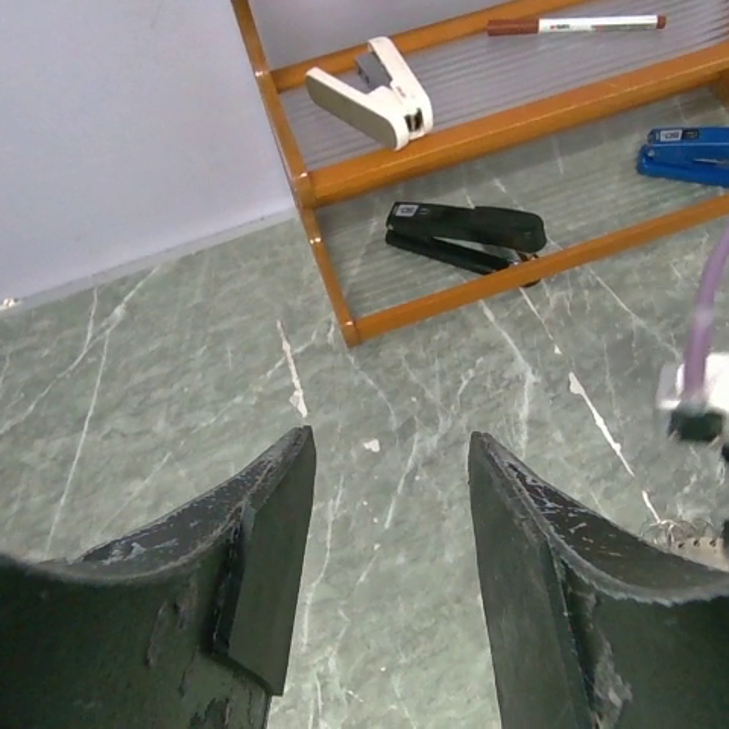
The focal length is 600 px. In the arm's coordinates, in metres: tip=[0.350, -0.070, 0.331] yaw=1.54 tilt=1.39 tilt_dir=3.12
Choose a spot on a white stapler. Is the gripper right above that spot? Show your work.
White stapler: at (392, 113)
Going straight down, the gripper lands at: (439, 616)
Error right in the picture ≈ -0.019 m
Error up in the picture ≈ 0.300 m
Picture right, in the arm's axes = (cos(yaw), sin(yaw)) = (cos(1.54), sin(1.54)) = (0.031, 1.000)
Picture up, in the arm's axes = (-sin(yaw), cos(yaw)) = (-1.000, 0.031)
Move = error right × picture right + error up × picture up = -0.019 × (0.031, 1.000) + 0.300 × (-1.000, 0.031) = (-0.301, -0.010) m
Goal = tip + move = (0.350, -0.070) + (-0.301, -0.010) = (0.049, -0.080) m
Distance to move = √((-0.301)² + (-0.010)²) = 0.301 m
Lined up (within 0.02 m)? 0.301 ≥ 0.02, so no
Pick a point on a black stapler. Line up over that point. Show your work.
Black stapler: at (433, 231)
Going straight down, the gripper lands at: (439, 616)
Error right in the picture ≈ 0.004 m
Error up in the picture ≈ 0.324 m
Picture right, in the arm's axes = (cos(yaw), sin(yaw)) = (cos(1.54), sin(1.54)) = (0.031, 1.000)
Picture up, in the arm's axes = (-sin(yaw), cos(yaw)) = (-1.000, 0.031)
Move = error right × picture right + error up × picture up = 0.004 × (0.031, 1.000) + 0.324 × (-1.000, 0.031) = (-0.324, 0.014) m
Goal = tip + move = (0.350, -0.070) + (-0.324, 0.014) = (0.026, -0.056) m
Distance to move = √((-0.324)² + 0.014²) = 0.324 m
Lined up to begin with (within 0.02 m)? 0.324 ≥ 0.02, so no
